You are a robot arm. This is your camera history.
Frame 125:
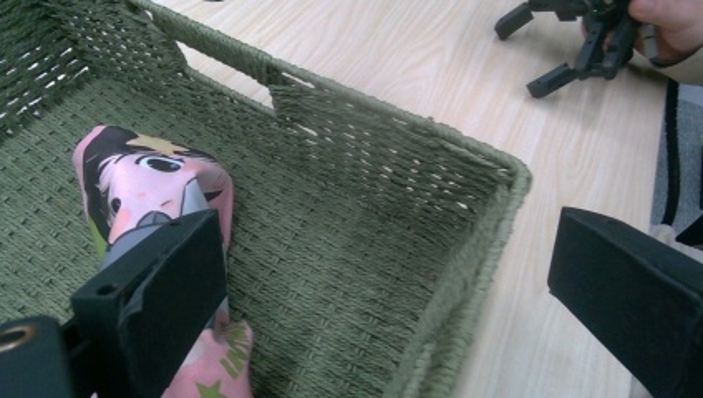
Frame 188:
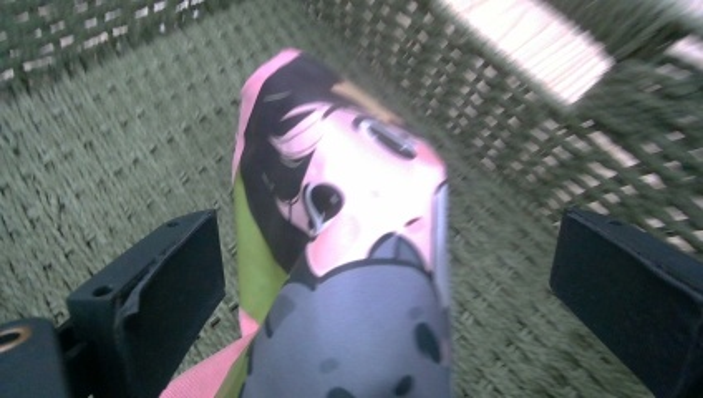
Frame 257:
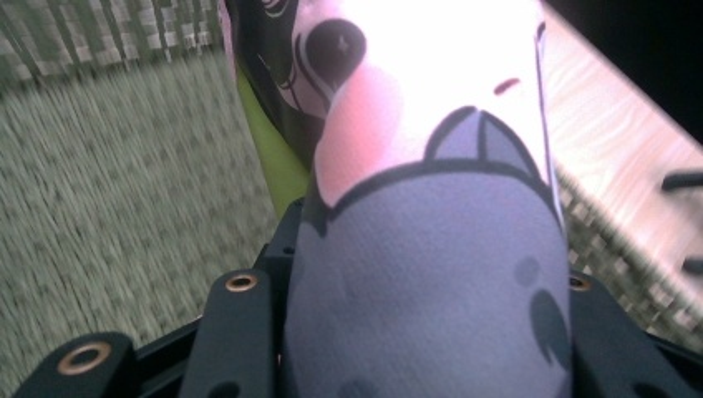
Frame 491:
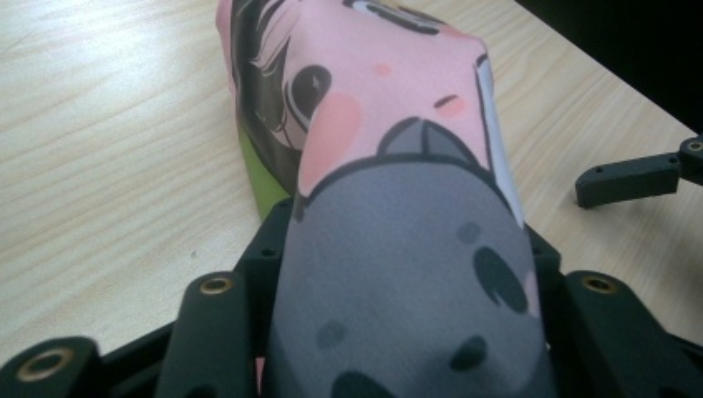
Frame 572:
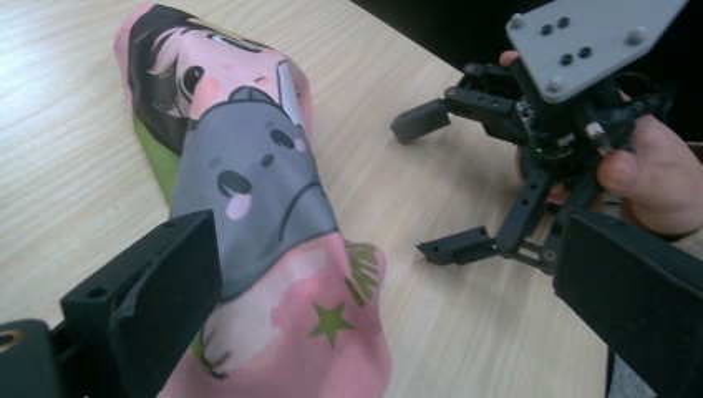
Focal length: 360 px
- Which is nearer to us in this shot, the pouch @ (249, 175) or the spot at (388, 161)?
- the pouch @ (249, 175)
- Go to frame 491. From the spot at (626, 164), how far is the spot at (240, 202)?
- 6.9 inches
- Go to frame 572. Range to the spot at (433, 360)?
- 7.5 inches
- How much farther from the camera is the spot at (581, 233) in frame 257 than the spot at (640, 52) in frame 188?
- 2.1 inches
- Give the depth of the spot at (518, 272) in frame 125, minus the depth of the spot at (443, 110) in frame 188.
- 2.6 inches
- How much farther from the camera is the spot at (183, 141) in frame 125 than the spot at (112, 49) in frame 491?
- 5.5 inches
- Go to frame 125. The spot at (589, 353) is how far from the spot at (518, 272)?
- 2.7 inches
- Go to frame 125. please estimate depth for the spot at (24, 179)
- 11.0 inches
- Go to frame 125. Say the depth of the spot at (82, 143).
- 9.4 inches
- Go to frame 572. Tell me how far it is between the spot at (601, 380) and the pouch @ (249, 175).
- 9.3 inches
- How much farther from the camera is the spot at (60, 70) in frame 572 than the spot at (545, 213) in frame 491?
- 1.4 inches
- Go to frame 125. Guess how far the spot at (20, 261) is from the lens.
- 9.8 inches
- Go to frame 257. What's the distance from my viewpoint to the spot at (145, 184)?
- 8.8 inches
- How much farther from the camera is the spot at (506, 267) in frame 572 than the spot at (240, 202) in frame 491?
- 3.7 inches
